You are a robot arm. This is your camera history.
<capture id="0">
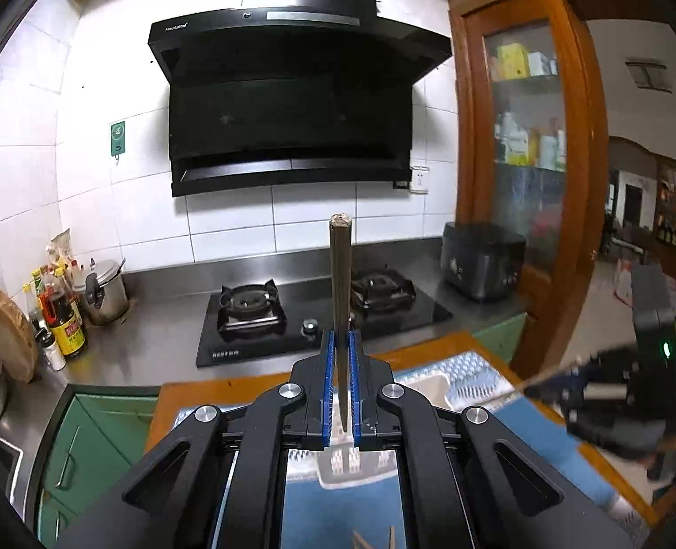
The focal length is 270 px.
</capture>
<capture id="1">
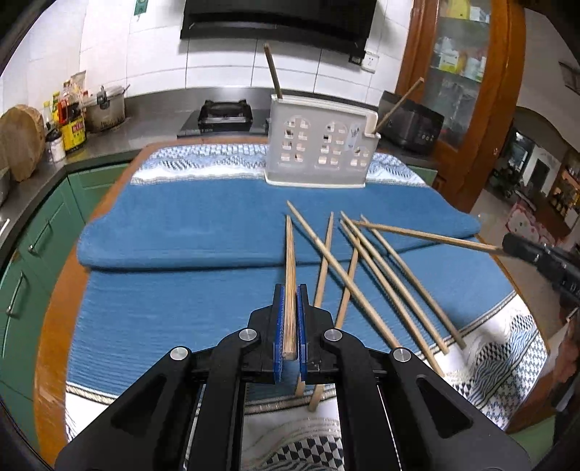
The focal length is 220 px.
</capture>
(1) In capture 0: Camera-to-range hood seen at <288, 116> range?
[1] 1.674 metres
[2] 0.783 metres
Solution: [2]
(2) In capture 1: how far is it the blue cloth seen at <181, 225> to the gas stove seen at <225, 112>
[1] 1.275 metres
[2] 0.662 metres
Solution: [2]
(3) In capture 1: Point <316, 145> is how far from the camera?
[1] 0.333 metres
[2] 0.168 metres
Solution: [1]
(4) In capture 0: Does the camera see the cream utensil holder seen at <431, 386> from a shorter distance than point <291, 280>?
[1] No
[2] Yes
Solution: [2]
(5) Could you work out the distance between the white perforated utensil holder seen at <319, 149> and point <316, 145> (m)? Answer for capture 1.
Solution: 0.009 metres
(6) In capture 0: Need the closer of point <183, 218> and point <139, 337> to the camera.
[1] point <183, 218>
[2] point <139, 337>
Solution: [2]
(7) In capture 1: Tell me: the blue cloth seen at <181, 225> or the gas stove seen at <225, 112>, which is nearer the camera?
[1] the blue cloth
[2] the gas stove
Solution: [1]
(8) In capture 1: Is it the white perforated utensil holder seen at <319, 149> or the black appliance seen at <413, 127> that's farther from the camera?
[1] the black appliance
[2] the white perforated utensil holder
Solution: [1]
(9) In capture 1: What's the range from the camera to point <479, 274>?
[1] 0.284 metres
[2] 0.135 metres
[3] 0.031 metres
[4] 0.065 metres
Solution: [1]
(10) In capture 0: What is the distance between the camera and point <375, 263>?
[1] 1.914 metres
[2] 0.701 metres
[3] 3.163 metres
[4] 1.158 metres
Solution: [4]
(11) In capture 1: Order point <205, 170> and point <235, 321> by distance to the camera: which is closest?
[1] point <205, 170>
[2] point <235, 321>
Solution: [2]
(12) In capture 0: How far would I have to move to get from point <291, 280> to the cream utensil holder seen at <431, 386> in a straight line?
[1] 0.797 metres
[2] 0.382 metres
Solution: [1]
